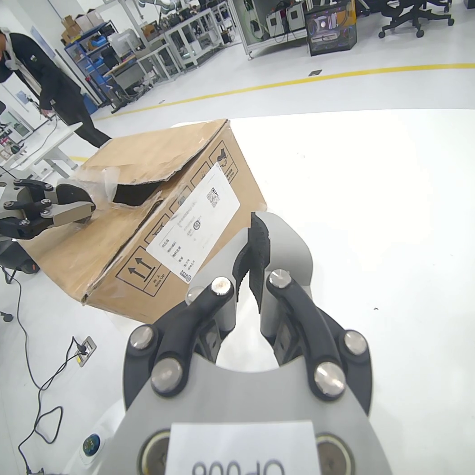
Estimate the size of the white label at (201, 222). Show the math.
Real size ≈ 12.4 cm
Opposite edges: (166, 267), (231, 187)
Size in the image = √((231 − 166)² + (267 − 187)²) = 103 px
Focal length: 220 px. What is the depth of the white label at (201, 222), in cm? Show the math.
Distance = focal length × real size ÷ size in the image = 220 × 12.4 ÷ 103 = 26.5 cm
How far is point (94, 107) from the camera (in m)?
5.01
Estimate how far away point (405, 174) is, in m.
0.31
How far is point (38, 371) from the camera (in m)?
1.11
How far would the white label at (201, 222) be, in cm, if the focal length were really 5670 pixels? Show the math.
Distance = focal length × real size ÷ size in the image = 5670 × 12.4 ÷ 103 = 682.6 cm
